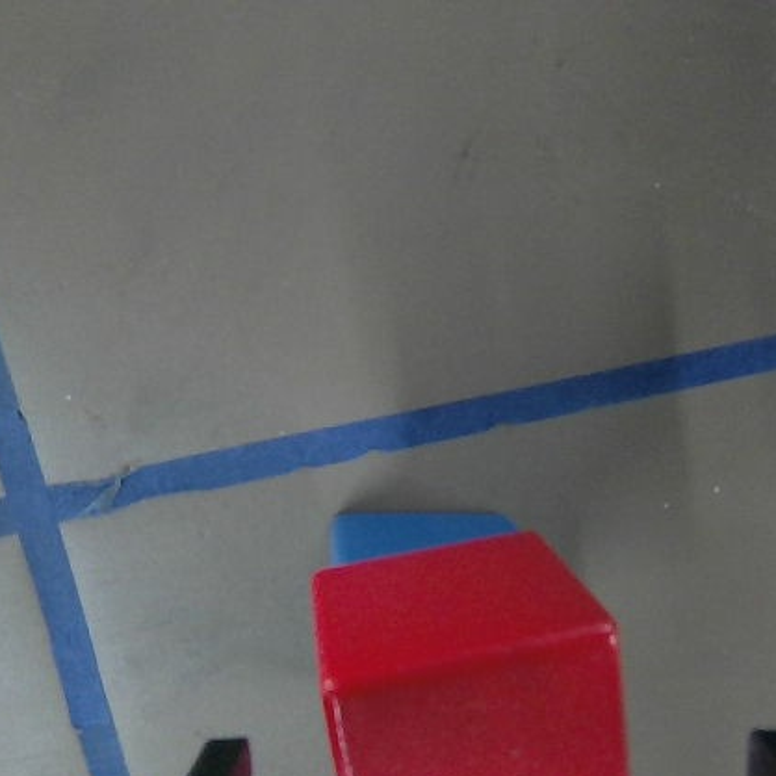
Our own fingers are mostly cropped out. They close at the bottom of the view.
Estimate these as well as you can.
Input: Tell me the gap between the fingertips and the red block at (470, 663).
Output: Estimated at 1.2 inches.
